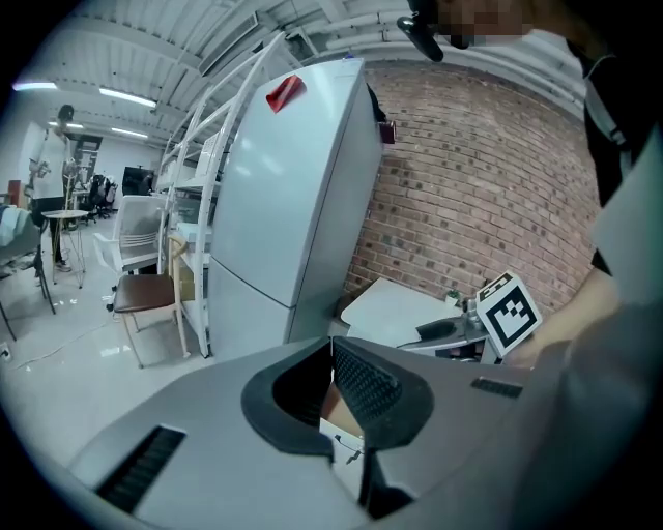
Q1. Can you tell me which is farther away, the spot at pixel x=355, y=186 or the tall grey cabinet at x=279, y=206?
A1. The spot at pixel x=355, y=186.

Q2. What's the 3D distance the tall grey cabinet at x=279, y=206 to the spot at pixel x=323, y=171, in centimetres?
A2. 15.8 cm.

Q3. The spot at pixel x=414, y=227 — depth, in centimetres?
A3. 80.4 cm.

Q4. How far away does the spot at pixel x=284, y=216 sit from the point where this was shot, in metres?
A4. 0.414 m.

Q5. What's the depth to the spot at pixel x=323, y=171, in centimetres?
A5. 35.7 cm.

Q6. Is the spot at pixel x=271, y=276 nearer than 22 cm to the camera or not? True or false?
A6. False.

